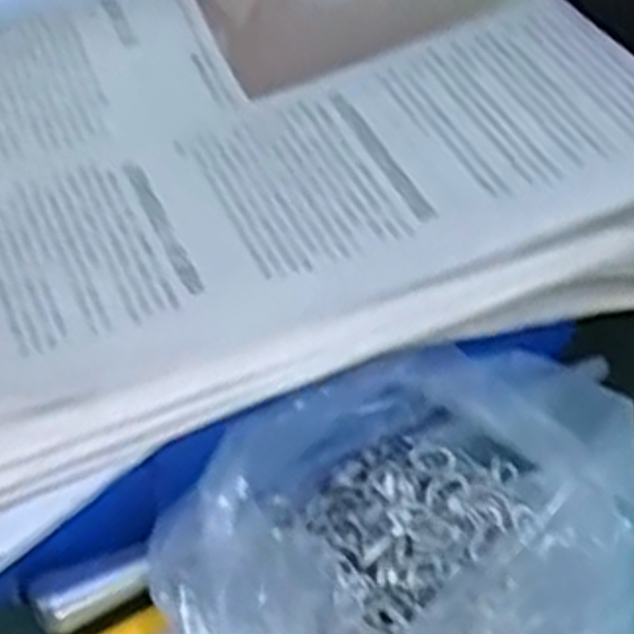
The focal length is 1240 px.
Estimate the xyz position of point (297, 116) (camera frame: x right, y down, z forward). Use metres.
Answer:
(-0.007, -0.067, 0.428)

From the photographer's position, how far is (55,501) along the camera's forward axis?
33.3 centimetres

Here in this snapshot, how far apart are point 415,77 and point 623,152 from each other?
80 mm

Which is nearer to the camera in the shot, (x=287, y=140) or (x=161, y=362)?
(x=161, y=362)

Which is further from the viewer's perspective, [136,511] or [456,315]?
[136,511]

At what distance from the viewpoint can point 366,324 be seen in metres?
0.361

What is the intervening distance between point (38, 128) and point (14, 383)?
0.113m

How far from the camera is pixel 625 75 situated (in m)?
0.420

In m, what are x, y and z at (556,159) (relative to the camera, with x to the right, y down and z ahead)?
(0.074, -0.048, 0.394)

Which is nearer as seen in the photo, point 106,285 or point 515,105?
point 106,285

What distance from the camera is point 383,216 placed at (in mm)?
388

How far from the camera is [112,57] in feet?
1.473

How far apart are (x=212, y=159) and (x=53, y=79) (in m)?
0.068

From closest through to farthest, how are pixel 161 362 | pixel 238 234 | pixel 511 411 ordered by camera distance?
pixel 161 362
pixel 238 234
pixel 511 411

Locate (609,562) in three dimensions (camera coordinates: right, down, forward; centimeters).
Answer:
(9.6, 8.0, 40.0)

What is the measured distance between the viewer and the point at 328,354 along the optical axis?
35.7 cm

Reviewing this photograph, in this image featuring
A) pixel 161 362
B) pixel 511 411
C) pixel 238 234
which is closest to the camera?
pixel 161 362

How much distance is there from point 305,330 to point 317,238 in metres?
0.037

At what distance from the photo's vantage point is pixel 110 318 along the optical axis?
14.30 inches

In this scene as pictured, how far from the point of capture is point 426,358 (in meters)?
0.417

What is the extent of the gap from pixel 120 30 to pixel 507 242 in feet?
0.571

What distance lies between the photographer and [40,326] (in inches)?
14.37

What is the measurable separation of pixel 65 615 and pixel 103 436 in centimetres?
9.2
